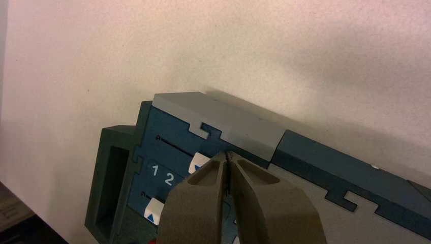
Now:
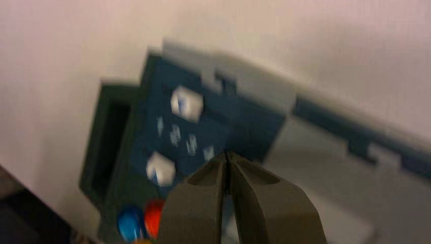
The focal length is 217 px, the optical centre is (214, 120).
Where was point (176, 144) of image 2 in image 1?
[170, 188]
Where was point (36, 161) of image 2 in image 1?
[49, 194]
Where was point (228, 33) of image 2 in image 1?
[219, 73]
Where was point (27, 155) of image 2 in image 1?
[40, 188]
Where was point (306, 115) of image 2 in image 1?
[285, 163]
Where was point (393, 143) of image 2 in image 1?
[368, 190]
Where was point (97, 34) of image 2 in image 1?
[102, 77]
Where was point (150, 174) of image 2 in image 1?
[147, 217]
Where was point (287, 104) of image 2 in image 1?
[267, 153]
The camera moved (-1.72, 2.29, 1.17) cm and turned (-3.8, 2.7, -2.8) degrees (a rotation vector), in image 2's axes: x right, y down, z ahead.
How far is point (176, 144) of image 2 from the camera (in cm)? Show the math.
In image 1: (170, 188)
Lens distortion: small
Without the rotation = (170, 188) rotated by (3.8, -2.7, 2.8) degrees = (157, 171)
Parallax in y = 171 - 144 = 27 px
Pixels from centre = 171 - 120 = 51 px
Depth = (focal length * move down - pixels from centre * move ahead) / parallax = (217 * 2.29 - 51 * 1.17) / 27 = (496.93 - 59.67) / 27 = 437.26 / 27 = 16.2 cm
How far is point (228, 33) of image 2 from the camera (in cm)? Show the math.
In image 1: (219, 73)
Lens distortion: small
Without the rotation = (219, 73) rotated by (3.8, -2.7, 2.8) degrees = (211, 58)
Parallax in y = 58 - 33 = 25 px
Pixels from centre = 58 - 120 = -62 px
Depth = (focal length * move down - pixels from centre * move ahead) / parallax = (217 * 2.29 - (-62) * 1.17) / 25 = (496.93 - (-72.54)) / 25 = 569.47 / 25 = 22.8 cm
